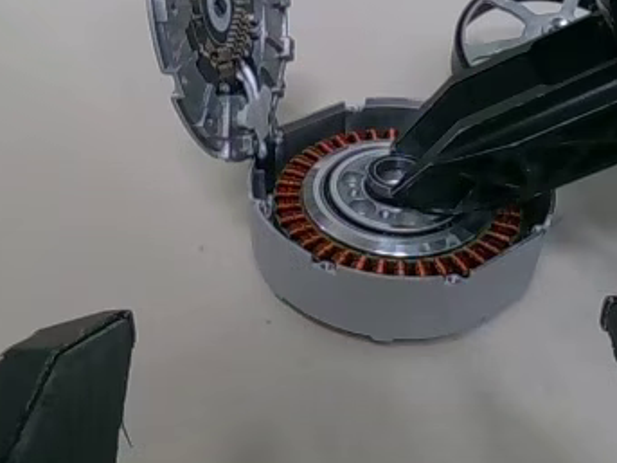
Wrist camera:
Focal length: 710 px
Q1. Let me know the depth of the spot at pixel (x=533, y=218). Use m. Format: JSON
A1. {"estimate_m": 0.185}

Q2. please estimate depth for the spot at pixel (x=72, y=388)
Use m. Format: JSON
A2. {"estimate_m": 0.078}

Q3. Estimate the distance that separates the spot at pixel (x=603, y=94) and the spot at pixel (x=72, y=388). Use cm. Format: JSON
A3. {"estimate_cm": 13.4}

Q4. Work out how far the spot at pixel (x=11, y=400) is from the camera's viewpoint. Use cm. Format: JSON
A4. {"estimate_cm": 7.0}

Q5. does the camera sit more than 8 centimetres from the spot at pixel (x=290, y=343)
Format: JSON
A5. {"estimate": true}

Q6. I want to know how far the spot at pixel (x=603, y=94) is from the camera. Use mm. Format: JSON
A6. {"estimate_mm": 162}

